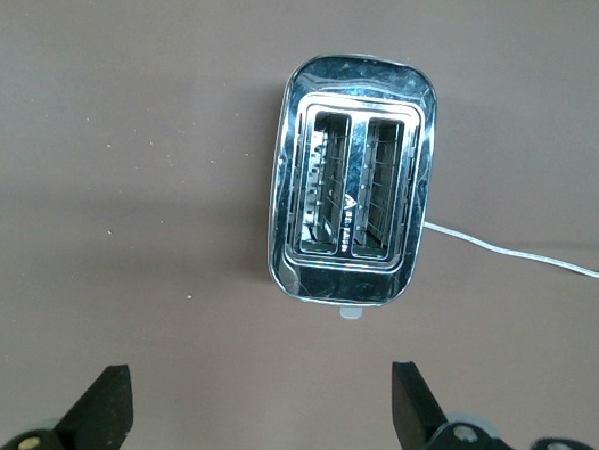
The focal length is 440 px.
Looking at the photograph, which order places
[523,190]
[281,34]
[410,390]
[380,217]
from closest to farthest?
[410,390], [380,217], [281,34], [523,190]

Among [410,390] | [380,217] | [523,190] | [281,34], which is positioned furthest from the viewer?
[523,190]

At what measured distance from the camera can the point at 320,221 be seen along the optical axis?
44.5cm

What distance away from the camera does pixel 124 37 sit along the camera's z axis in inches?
22.11

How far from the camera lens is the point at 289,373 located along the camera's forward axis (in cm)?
65.5

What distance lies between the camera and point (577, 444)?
0.321 ft

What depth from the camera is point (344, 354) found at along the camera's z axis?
2.143ft

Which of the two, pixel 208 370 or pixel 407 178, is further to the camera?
pixel 208 370

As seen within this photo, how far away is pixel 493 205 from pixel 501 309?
0.15 metres

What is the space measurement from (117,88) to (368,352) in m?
0.51

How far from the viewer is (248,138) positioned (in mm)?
592

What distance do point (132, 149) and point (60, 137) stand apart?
0.10 meters

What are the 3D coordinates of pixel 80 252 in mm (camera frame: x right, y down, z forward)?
(-306, 38, 608)

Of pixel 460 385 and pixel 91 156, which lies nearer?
pixel 91 156

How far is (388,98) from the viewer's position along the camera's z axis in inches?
16.37

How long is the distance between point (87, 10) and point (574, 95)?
0.66 meters

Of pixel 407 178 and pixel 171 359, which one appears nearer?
pixel 407 178

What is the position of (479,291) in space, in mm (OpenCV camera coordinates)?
(261, 95, 645)

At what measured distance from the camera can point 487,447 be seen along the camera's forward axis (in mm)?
102

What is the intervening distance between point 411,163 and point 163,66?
0.35 metres

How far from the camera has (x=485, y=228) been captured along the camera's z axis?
628 millimetres

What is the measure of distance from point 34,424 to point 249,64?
1.998 feet

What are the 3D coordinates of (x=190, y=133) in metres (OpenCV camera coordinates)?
(-0.147, -0.123, 0.587)
